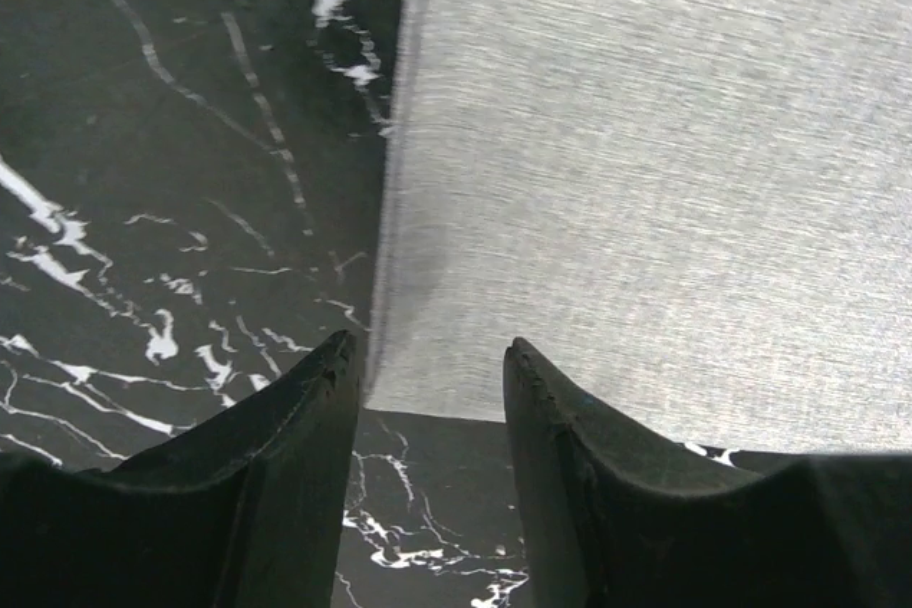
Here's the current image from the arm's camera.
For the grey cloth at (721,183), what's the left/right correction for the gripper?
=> Right: 3 inches.
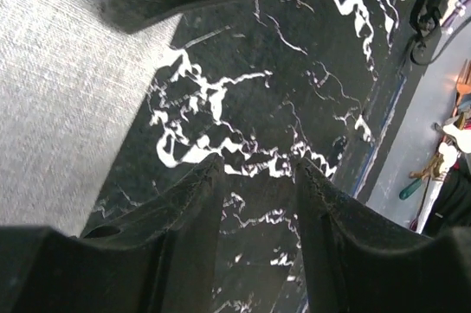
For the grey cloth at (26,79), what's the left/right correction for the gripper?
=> Left: 3 inches.
